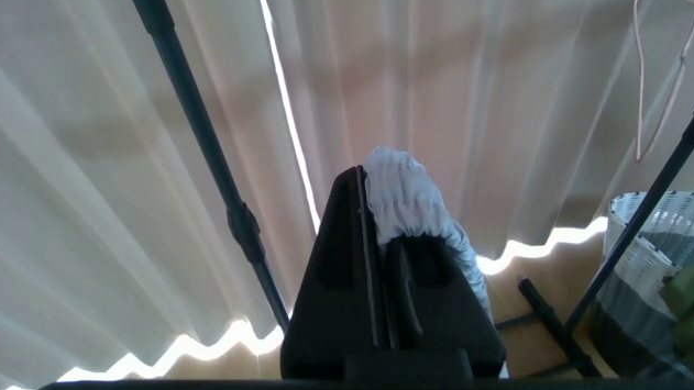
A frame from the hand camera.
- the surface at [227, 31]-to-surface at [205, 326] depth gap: 0.505 meters
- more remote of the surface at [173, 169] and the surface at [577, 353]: the surface at [577, 353]
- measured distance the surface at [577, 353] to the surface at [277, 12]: 1.173 meters
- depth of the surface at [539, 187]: 1.056 meters
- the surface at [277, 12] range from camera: 0.553 meters
